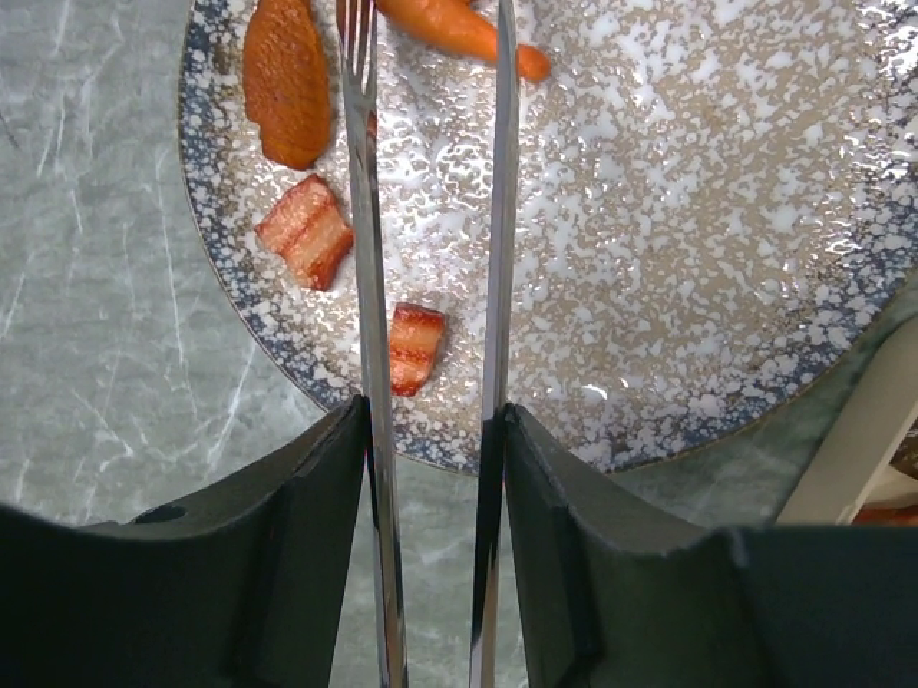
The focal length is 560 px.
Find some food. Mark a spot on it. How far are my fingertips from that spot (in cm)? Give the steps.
Where the fingertips would meet: pixel (434, 414), depth ≈ 14.9 cm
Food: pixel (416, 333), depth ≈ 21.2 cm
Forward = object depth - fingertip depth = 21.2 - 14.9 = 6.3 cm
Right of the fingertips ≈ -0.9 cm
Down from the fingertips ≈ -2.3 cm
Distance = √(forward² + right² + down²) = √(6.3² + (-0.9)² + (-2.3)²) = 6.8 cm
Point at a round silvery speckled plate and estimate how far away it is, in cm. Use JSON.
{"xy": [719, 228], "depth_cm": 20.0}
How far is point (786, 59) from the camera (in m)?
0.19
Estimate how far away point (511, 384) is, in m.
0.23
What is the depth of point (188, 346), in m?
0.26
